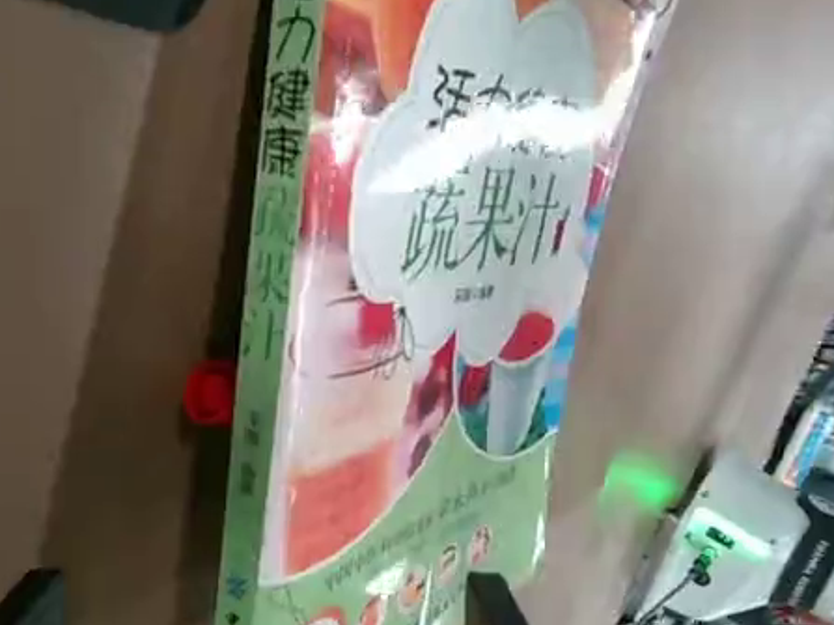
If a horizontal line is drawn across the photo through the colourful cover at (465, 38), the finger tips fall below it.
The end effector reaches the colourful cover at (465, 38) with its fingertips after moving 45mm right, 123mm up and 33mm forward.
